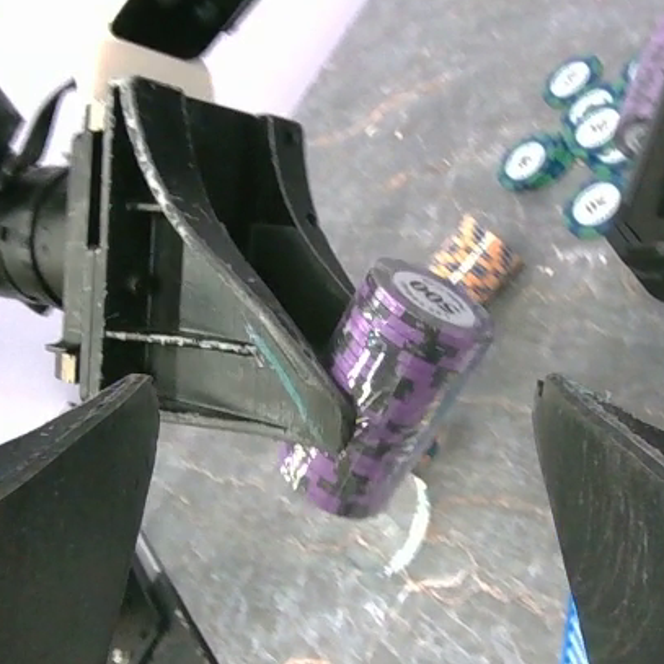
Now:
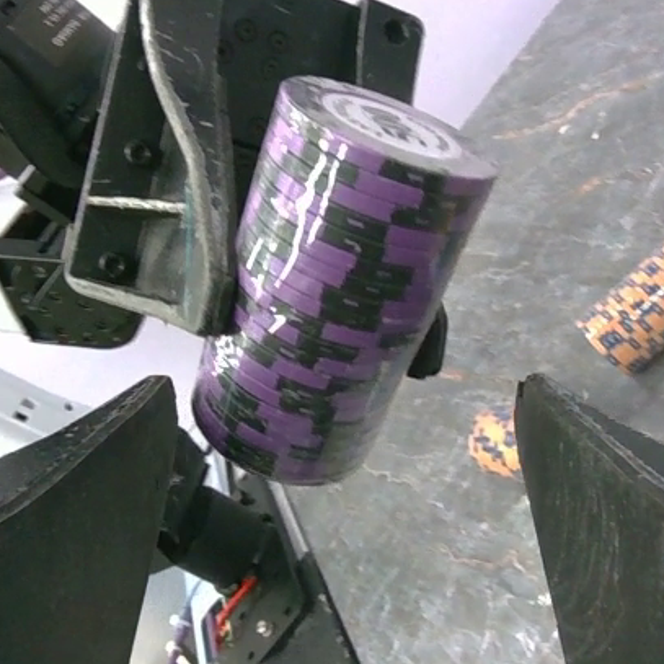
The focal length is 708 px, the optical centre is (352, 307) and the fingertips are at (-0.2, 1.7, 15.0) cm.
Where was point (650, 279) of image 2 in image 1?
[451, 257]
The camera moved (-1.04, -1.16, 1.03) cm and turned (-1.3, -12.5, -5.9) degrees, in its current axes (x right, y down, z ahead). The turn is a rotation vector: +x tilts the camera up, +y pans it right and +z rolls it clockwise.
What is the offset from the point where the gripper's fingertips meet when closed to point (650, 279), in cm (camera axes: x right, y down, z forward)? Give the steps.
Same point in image 1: (451, 257)
Lens distortion: small
Corrected for the turn = (451, 257) rotated by (1.3, 12.5, 5.9) degrees = (622, 257)
Disparity in x = 622 - 650 = -28 px
Pixels from centre = 622 - 352 = 270 px
Depth = (focal length · move right - pixels from centre · move ahead) / disparity = (708 · (-1.04) - 270 · 1.03) / (-28) = (-736.32 - 278.1) / (-28) = -1014.42 / (-28) = 36.2 cm
Right of the camera = (x - centre x) · depth / focal length = (650 - 352) · 36.2 / 708 = 15.2 cm
Down from the camera = (y - centre y) · depth / focal length = (279 - 307) · 36.2 / 708 = -1.4 cm
From the fingertips = (right, down, depth) - fingertips = (15.2, -1.4, 36.2) - (-0.2, 1.7, 15.0) = (15.4, -3.1, 21.2) cm
Between the fingers? no
